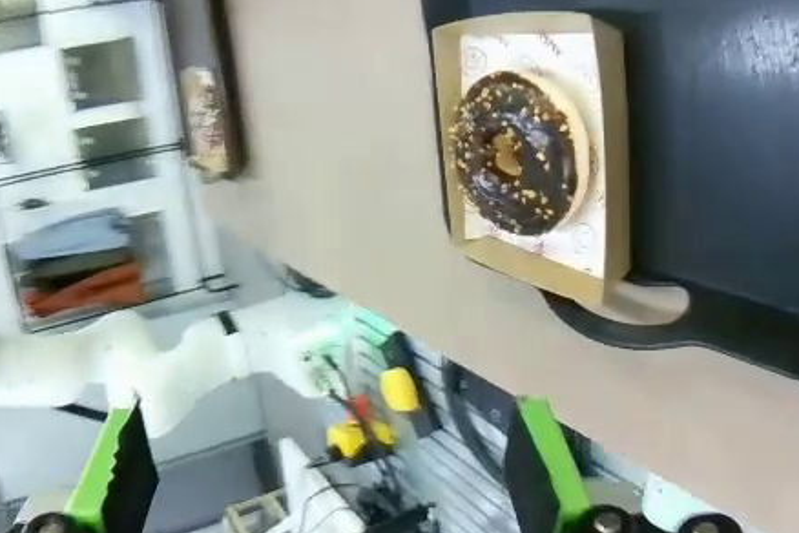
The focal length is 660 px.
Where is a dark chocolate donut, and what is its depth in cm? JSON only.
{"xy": [513, 141], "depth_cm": 34.1}
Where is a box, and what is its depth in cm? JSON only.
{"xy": [564, 50], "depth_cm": 29.4}
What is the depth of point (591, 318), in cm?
32.0
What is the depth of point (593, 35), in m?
0.277
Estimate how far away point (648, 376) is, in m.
0.333
